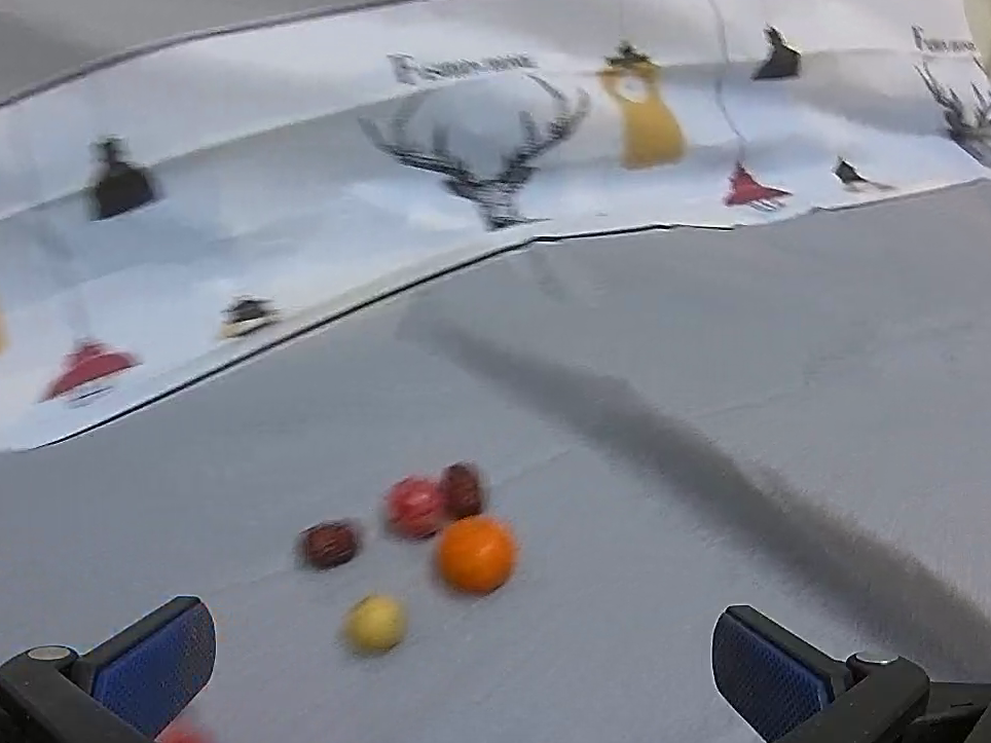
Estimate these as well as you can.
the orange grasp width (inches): 1.4
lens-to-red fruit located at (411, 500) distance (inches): 14.9
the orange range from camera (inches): 13.5
